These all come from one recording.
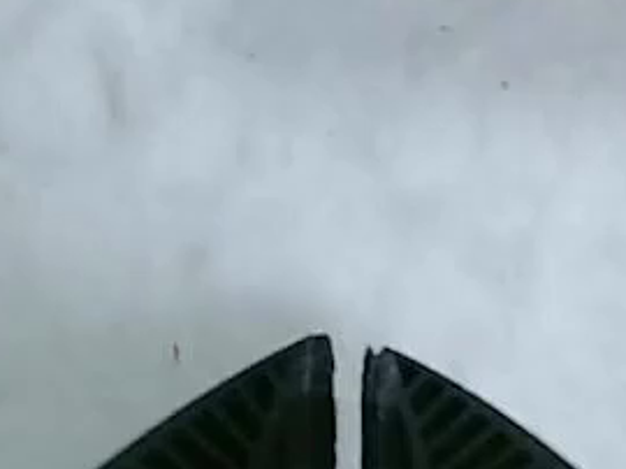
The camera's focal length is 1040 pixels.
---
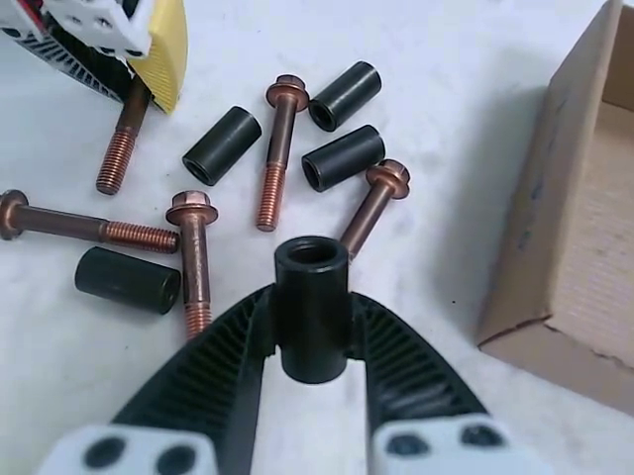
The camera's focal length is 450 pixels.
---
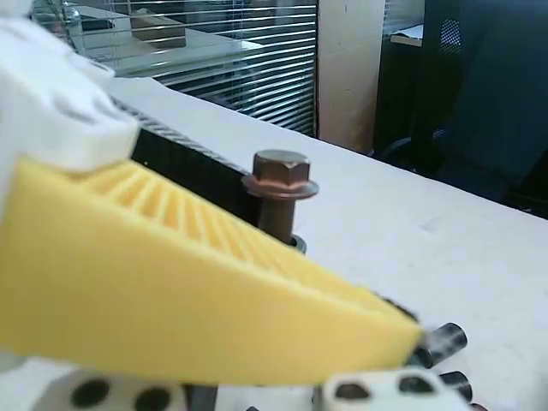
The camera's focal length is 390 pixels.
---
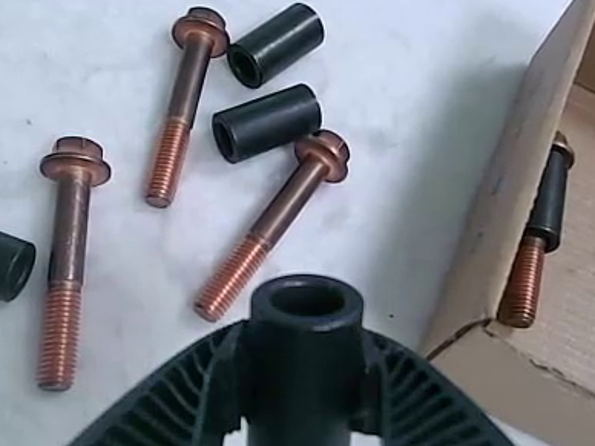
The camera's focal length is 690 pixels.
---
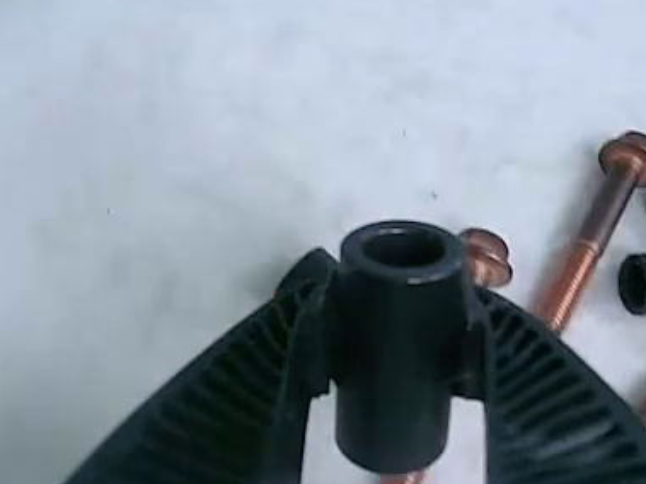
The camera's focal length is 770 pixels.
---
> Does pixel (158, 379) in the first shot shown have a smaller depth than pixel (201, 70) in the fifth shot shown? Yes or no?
yes
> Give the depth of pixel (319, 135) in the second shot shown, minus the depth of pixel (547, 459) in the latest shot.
13.1cm
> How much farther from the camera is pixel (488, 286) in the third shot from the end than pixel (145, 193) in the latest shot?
9.6cm
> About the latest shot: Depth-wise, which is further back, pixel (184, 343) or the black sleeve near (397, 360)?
pixel (184, 343)
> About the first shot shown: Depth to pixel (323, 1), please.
15.5cm
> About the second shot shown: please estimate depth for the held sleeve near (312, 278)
11.4cm
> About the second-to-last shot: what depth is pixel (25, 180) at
22.5cm
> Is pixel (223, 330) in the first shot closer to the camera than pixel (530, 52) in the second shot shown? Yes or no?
yes
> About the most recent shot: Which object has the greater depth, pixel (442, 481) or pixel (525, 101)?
pixel (525, 101)
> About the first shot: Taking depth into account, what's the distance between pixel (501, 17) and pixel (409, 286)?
4.2cm
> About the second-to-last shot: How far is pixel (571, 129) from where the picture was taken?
27.7cm
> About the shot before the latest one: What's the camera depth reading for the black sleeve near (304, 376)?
11.7cm
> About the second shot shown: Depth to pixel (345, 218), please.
20.1cm
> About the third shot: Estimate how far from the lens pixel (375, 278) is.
31.4cm
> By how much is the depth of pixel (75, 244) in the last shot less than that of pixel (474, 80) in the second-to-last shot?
7.3cm
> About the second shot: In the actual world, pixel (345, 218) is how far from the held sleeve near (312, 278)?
9.0cm
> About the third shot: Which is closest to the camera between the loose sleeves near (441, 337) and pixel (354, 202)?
the loose sleeves near (441, 337)
